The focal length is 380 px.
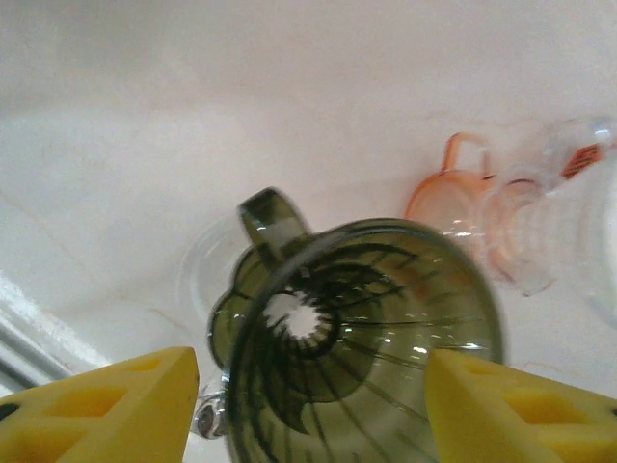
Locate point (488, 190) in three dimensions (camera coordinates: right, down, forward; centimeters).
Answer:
(12.9, -2.9, 26.7)

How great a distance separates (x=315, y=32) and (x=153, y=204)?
188mm

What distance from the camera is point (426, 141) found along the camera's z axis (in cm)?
35.0

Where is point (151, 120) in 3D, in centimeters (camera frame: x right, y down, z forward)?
(-10.9, -7.9, 26.6)

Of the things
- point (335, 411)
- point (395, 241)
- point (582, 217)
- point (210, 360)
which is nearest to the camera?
point (395, 241)

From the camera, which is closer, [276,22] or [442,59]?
[276,22]

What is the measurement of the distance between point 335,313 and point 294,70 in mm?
205

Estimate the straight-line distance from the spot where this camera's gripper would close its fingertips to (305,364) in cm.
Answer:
9.3

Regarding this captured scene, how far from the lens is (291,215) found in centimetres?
12.6

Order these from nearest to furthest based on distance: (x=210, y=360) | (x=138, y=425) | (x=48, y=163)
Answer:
(x=138, y=425) → (x=48, y=163) → (x=210, y=360)

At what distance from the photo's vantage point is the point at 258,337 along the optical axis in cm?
12.0

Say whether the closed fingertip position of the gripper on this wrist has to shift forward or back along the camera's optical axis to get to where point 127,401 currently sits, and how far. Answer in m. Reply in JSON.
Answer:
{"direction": "back", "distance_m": 0.028}

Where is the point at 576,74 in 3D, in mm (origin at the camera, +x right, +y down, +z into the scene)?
(301, -175, 419)

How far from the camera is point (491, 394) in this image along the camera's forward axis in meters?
0.069

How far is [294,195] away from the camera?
307 mm

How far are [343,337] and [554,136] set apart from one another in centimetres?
37.2

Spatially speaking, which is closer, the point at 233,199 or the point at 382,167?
the point at 233,199

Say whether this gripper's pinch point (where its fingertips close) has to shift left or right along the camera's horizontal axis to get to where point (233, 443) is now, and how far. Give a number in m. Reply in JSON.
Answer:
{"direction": "left", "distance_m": 0.022}

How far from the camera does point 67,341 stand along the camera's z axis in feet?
0.831

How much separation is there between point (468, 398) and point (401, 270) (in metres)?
0.080

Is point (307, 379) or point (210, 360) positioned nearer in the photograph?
point (307, 379)

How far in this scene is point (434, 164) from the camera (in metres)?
0.354

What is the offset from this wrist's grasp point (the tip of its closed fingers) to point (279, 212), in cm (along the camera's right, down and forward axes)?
(-1.0, -4.0, 3.2)

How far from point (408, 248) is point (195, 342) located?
206 mm

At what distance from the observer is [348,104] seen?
0.320m

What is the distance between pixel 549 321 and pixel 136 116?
459 millimetres

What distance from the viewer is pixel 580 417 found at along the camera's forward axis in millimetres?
62
